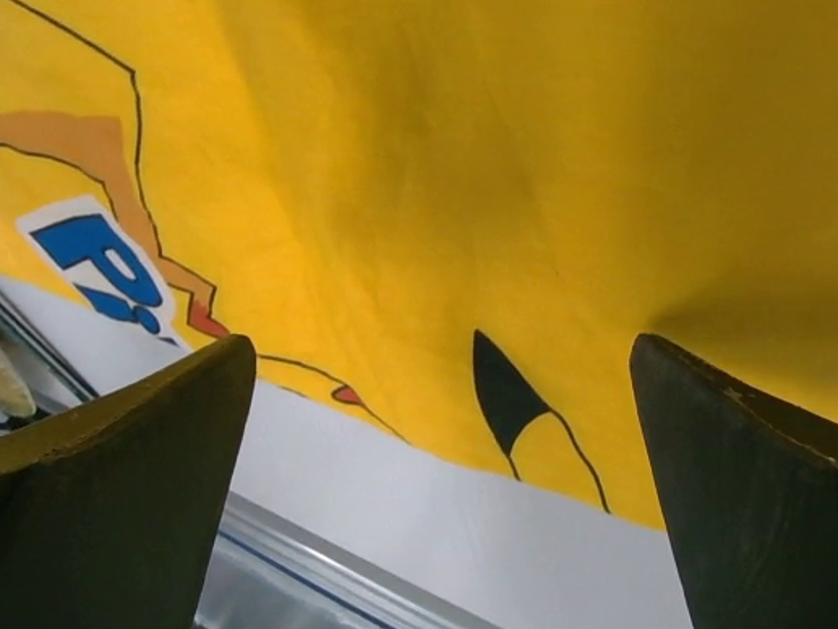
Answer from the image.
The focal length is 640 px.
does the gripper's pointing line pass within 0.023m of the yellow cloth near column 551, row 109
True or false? False
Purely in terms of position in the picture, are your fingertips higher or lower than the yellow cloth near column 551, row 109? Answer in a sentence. In the picture, the fingertips appear lower than the yellow cloth near column 551, row 109.
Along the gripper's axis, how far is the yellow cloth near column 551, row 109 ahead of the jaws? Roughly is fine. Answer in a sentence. Depth-wise, along the approach, the yellow cloth near column 551, row 109 lies in front of the fingers by 2cm.
